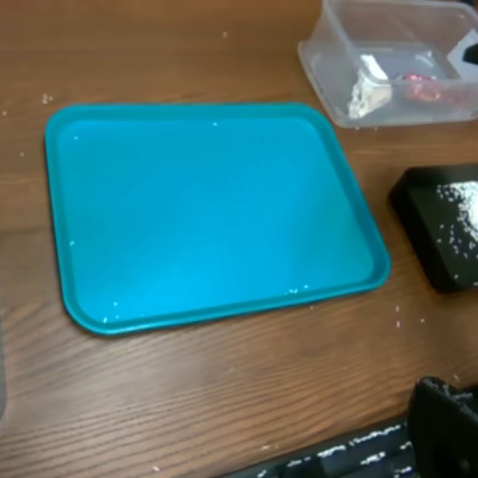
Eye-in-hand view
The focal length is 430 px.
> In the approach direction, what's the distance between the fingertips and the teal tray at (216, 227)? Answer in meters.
0.422 m
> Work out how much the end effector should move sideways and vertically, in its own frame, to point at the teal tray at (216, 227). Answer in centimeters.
1.5 cm to the right, 15.2 cm down
